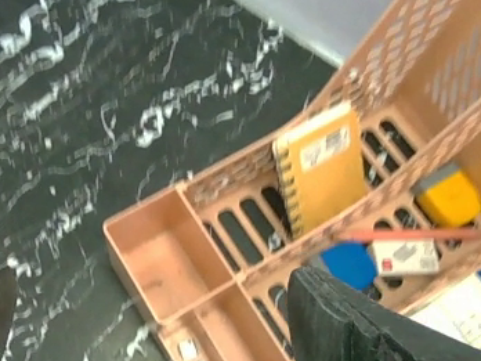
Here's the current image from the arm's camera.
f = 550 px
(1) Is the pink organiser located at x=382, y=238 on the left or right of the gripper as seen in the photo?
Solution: The pink organiser located at x=382, y=238 is positioned to the gripper's right.
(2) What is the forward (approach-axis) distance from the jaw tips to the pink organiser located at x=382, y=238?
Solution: Looking down the gripper's axis, the fingertips are behind the pink organiser located at x=382, y=238 by 7.8 in.
